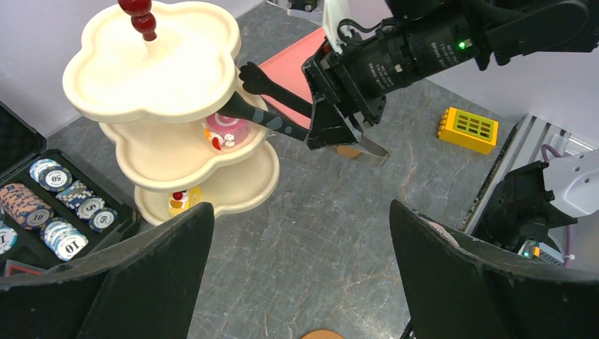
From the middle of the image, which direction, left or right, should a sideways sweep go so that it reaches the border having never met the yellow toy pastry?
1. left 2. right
2
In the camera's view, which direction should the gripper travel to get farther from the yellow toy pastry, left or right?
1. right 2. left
1
